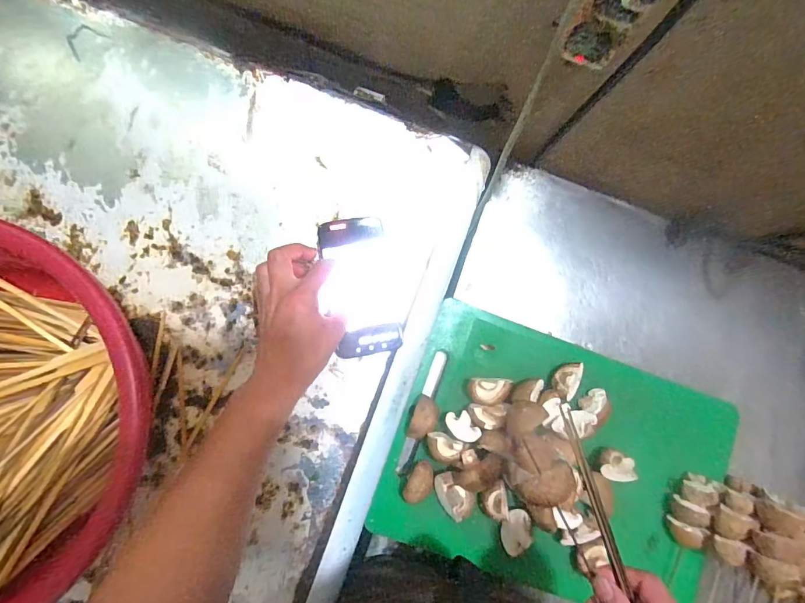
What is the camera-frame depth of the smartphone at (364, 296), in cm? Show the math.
Opposite edges: (345, 218), (365, 356)
Physical size across the view ≈ 16.5 cm
Size in pixels = √((365 - 345)² + (356 - 218)²) = 139 px
Focal length ≈ 410 px
Distance from the camera = focal length · physical size / size in pixels = 410 · 16.5 / 139 = 48.7 cm
